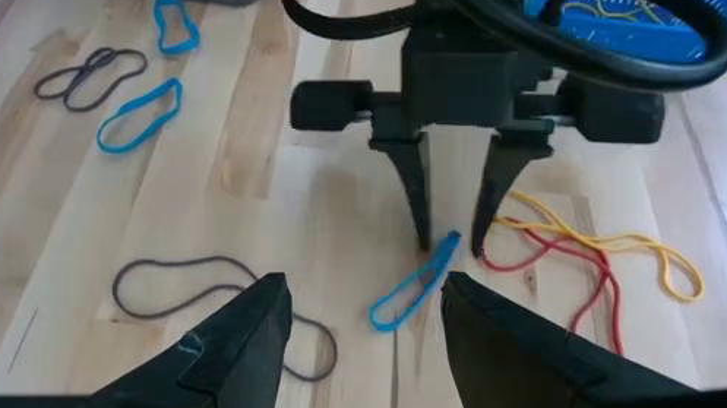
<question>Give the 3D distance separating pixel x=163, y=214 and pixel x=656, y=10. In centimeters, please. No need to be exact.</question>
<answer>44 cm</answer>
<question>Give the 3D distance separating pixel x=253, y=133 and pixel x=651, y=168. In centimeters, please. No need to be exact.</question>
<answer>29 cm</answer>
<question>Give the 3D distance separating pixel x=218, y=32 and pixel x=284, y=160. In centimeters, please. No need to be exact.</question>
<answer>15 cm</answer>
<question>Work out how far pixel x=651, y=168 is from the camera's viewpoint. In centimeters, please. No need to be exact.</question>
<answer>36 cm</answer>
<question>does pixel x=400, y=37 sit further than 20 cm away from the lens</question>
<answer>yes</answer>
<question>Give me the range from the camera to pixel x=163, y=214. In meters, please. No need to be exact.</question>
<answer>0.30 m</answer>
